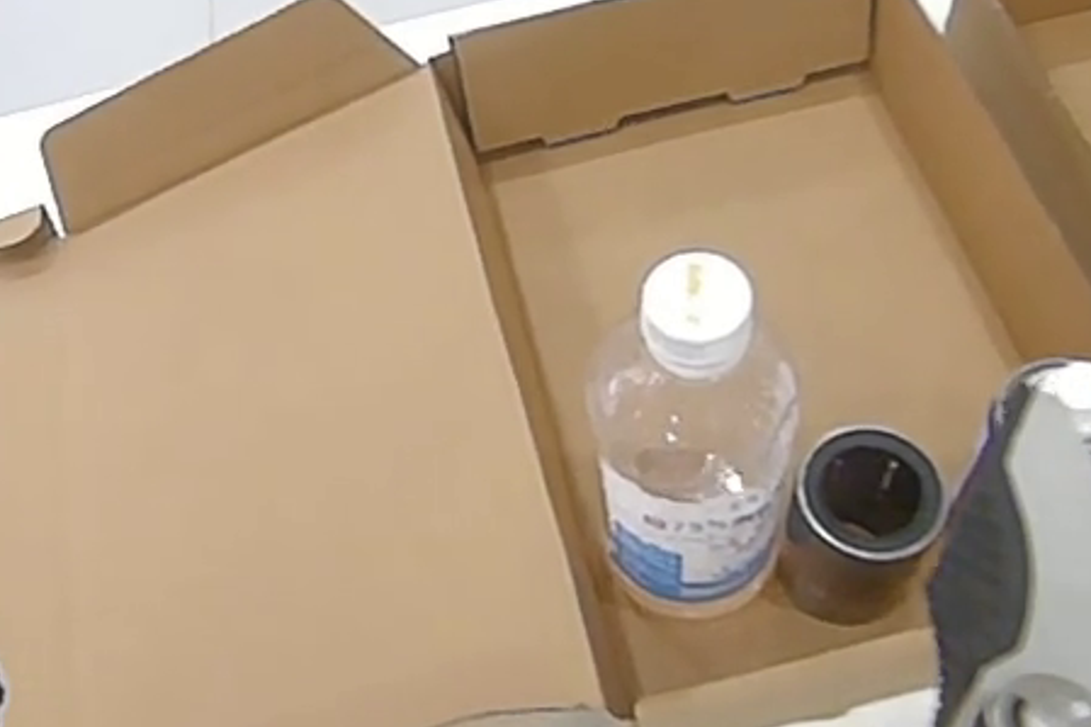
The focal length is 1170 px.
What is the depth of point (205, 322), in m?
0.521
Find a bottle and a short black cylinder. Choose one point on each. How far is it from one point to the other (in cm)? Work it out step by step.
Bottle: at (696, 392), depth ≈ 33.4 cm
Short black cylinder: at (868, 506), depth ≈ 42.5 cm
Difference across the image ≈ 9.3 cm
Depth difference = 42.5 - 33.4 = 9.1 cm
Total distance = √(difference across the image² + depth difference²) = √(9.3² + 9.1²) = 13.0 cm
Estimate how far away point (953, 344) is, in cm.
49.8
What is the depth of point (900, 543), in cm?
38.8
